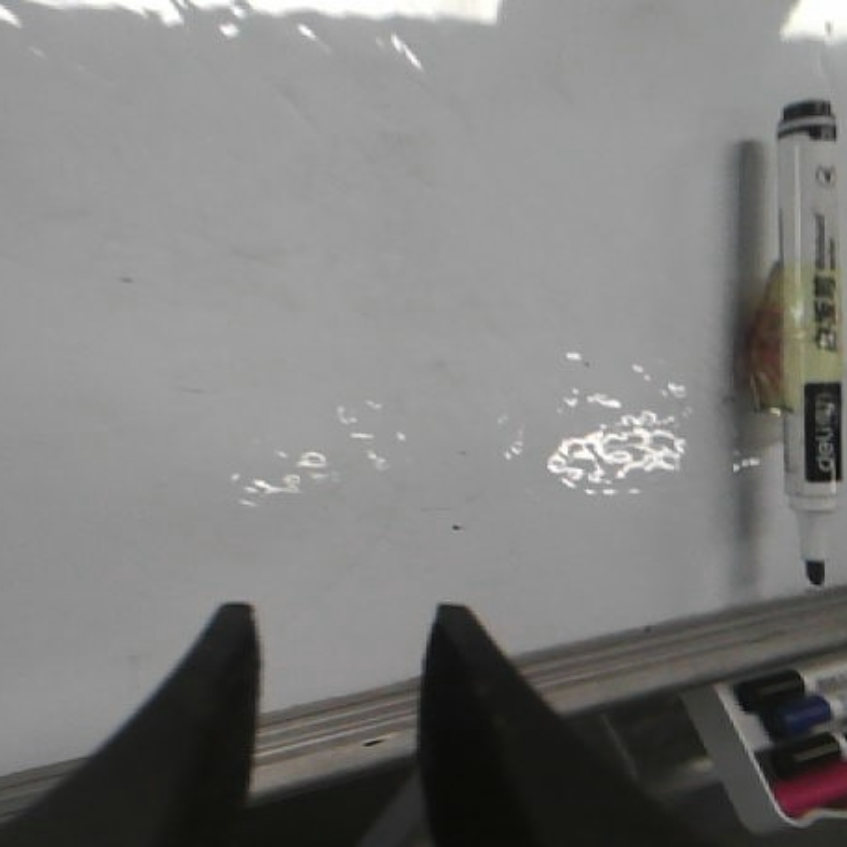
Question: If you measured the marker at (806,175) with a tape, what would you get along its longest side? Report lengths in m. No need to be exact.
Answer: 0.14

